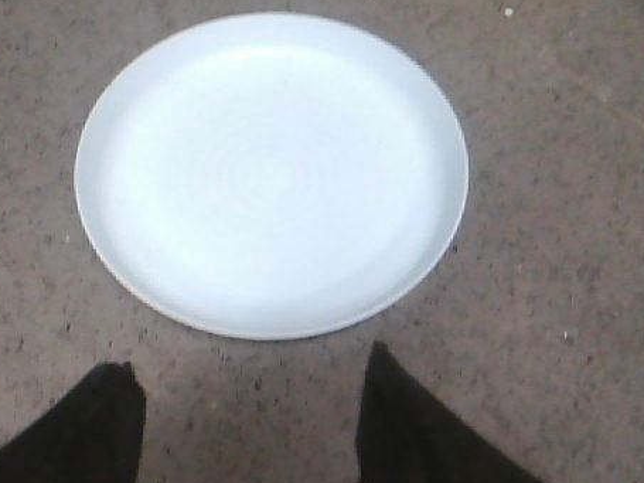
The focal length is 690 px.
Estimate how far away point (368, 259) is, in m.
0.318
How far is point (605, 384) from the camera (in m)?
0.293
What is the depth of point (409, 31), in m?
0.384
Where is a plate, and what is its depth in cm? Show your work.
Location: (271, 166)
Endpoints: (75, 176), (467, 176)
Span in the image = 467 - 75 = 392 px
Real span ≈ 18.2 cm
Depth = focal length · real span / span in the image = 690 · 18.2 / 392 = 32.0 cm
